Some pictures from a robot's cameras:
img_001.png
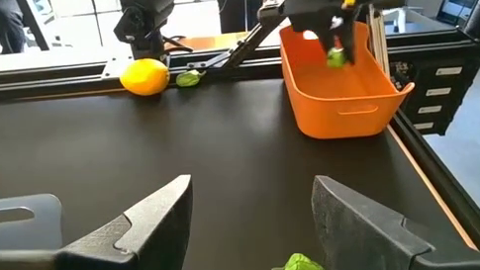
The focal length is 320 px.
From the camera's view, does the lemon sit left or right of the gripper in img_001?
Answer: left
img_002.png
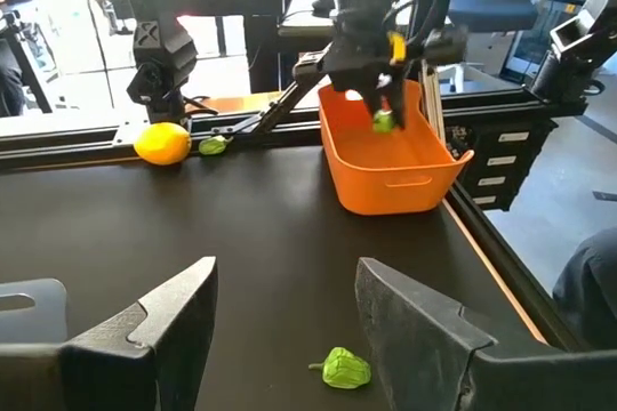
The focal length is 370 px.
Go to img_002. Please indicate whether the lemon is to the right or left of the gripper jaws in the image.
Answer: left
